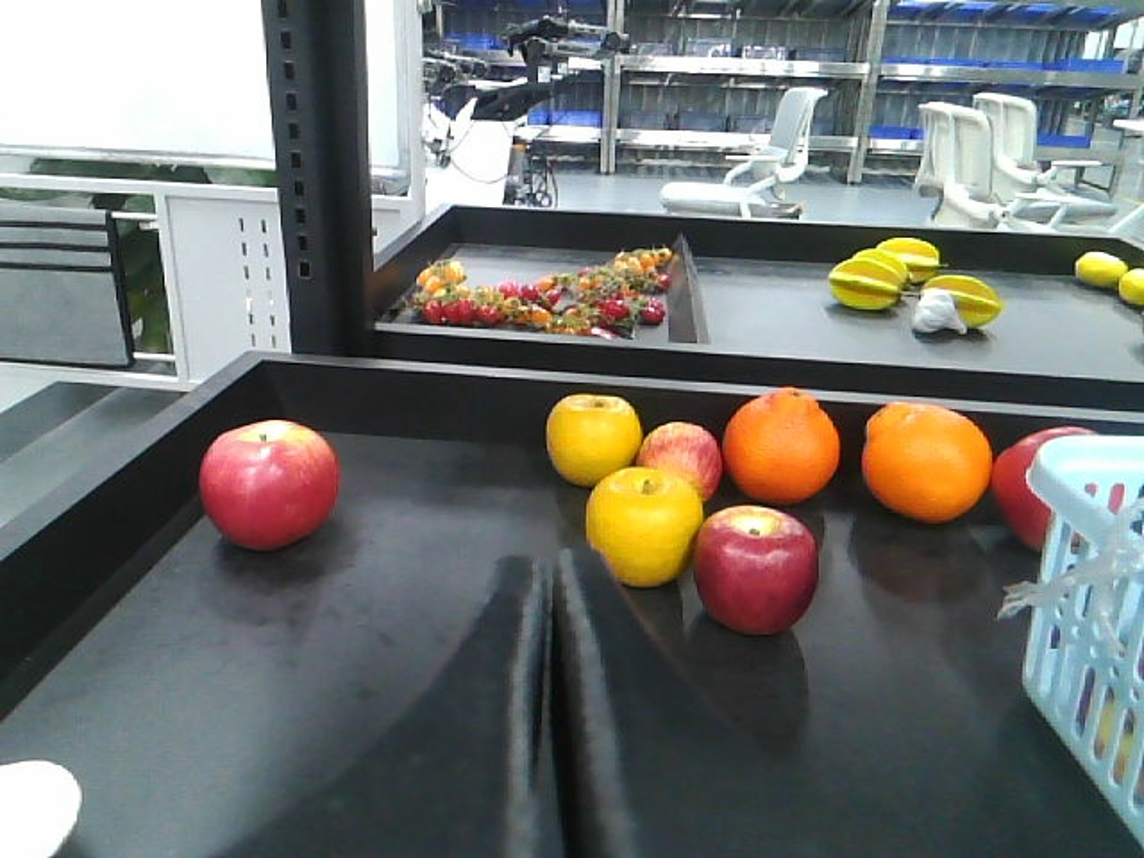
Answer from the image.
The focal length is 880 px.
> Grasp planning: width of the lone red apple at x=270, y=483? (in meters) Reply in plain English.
0.094 m wide.
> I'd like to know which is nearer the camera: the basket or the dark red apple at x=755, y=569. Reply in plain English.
I'd say the basket.
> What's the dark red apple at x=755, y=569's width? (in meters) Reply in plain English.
I'd put it at 0.077 m.
